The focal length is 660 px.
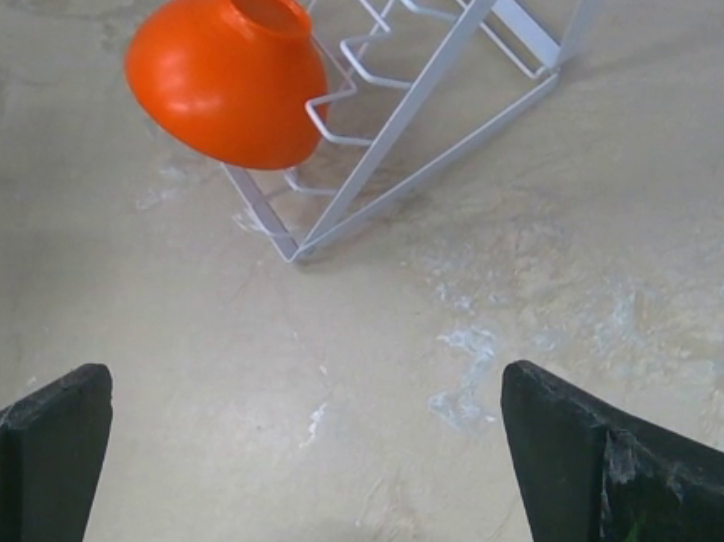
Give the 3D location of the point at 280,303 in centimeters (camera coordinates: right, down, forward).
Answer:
(-5.1, 2.1, 40.9)

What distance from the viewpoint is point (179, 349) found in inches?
16.42

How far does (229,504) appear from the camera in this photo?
0.39m

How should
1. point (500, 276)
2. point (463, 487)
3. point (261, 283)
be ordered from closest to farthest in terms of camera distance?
1. point (463, 487)
2. point (500, 276)
3. point (261, 283)

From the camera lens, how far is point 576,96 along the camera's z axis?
0.40 metres

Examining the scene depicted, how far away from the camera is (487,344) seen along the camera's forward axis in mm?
377

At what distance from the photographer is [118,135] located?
46.7cm

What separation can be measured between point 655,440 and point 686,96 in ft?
1.13

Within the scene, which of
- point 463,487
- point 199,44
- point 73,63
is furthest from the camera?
point 73,63

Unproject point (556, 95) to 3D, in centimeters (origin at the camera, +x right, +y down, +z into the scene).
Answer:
(11.4, -10.3, 40.3)

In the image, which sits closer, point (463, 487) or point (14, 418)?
point (14, 418)

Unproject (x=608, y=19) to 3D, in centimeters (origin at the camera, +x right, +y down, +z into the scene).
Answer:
(14.5, -14.8, 40.7)

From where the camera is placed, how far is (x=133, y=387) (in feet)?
1.37

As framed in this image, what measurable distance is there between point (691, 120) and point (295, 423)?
0.28 m

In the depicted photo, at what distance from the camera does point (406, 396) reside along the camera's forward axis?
0.38 metres

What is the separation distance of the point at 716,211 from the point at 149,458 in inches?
14.11

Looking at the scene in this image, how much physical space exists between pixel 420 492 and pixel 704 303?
18.1 centimetres

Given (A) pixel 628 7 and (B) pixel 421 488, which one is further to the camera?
(A) pixel 628 7

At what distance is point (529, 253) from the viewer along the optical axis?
38.4cm

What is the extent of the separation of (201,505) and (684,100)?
365 mm

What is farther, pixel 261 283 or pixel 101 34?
pixel 101 34

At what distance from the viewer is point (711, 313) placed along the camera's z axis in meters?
0.36

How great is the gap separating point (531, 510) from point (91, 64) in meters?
0.47
